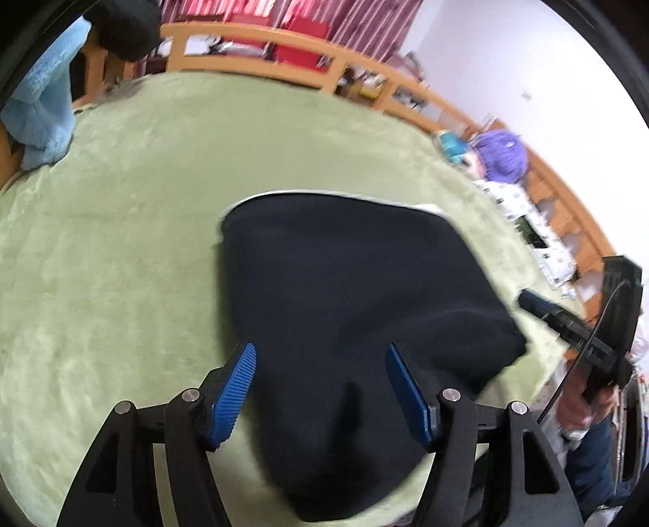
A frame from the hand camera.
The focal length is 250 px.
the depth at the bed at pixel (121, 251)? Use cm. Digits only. 20.7
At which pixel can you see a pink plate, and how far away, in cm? Not in the image.
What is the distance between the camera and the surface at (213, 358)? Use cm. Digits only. 18.6
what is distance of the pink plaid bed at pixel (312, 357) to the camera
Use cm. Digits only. Not found.
